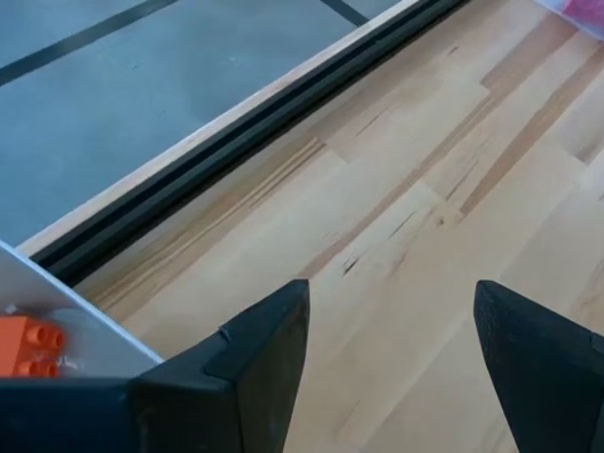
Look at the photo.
sideways and vertical correction to aim the gripper at the orange block?
Options: left by 17.7 centimeters, down by 6.3 centimeters | right by 17.7 centimeters, up by 6.3 centimeters | left by 17.7 centimeters, up by 6.3 centimeters | right by 17.7 centimeters, down by 6.3 centimeters
left by 17.7 centimeters, down by 6.3 centimeters
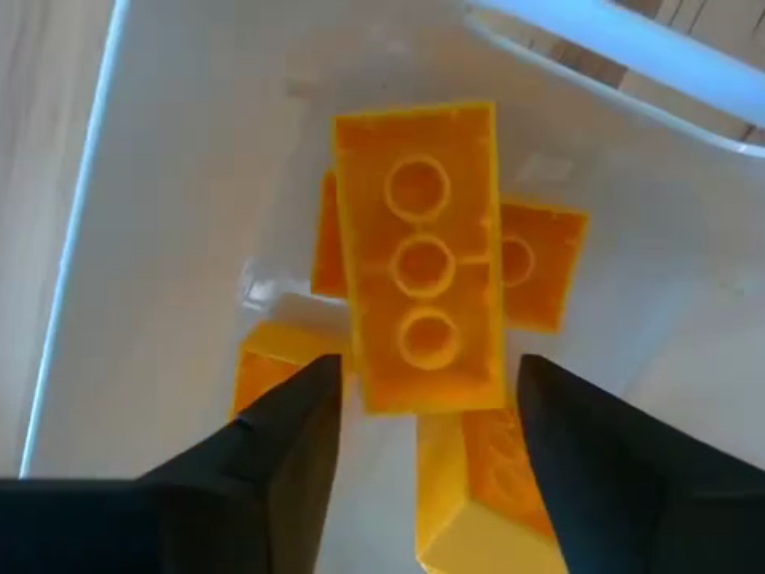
sideways and vertical correction to aim the gripper at the orange block at (416,153)?
Options: left by 0.5 centimeters, up by 4.6 centimeters | left by 0.5 centimeters, down by 4.6 centimeters
left by 0.5 centimeters, up by 4.6 centimeters
